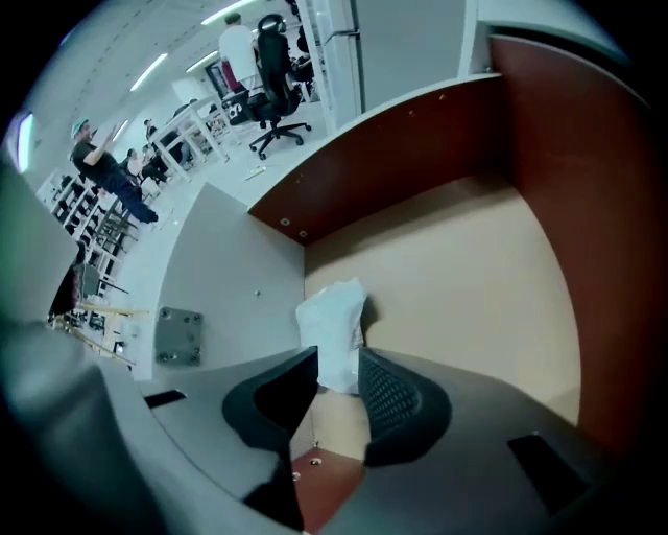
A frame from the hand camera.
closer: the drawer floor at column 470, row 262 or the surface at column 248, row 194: drawer floor at column 470, row 262
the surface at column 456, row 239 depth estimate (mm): 142
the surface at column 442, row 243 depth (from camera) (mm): 150
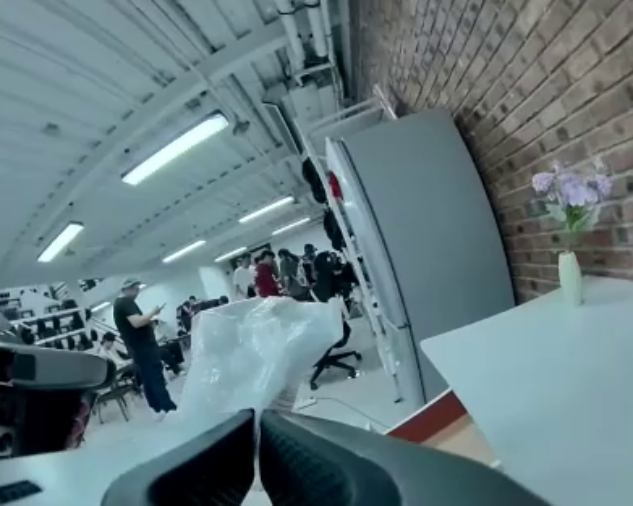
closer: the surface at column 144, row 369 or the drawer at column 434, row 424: drawer at column 434, row 424
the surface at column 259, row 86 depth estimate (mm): 2350
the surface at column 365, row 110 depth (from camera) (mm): 1737
